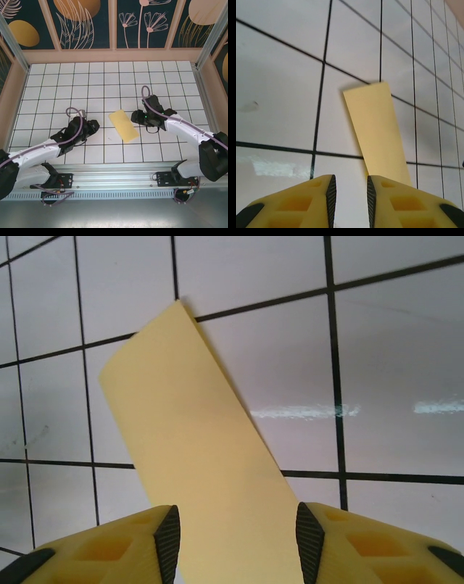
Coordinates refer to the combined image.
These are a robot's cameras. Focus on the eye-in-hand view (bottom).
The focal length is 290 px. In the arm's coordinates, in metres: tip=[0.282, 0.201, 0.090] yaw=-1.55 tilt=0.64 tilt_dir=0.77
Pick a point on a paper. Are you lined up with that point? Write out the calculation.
Paper: at (196, 439)
Spot straight below the gripper: (300, 471)
Offset right in the picture ≈ -0.071 m
Offset up in the picture ≈ 0.016 m
Picture right, in the arm's axes = (cos(yaw), sin(yaw)) = (cos(-1.55), sin(-1.55)) = (0.021, -1.000)
Picture up, in the arm's axes = (-sin(yaw), cos(yaw)) = (1.000, 0.021)
Move = offset right × picture right + offset up × picture up = -0.071 × (0.021, -1.000) + 0.016 × (1.000, 0.021) = (0.015, 0.071) m
Target = tip + move = (0.282, 0.201) + (0.015, 0.071) = (0.297, 0.272) m
Distance to move = √(0.015² + 0.071²) = 0.073 m
Lined up (within 0.02 m)? 0.073 ≥ 0.02, so no
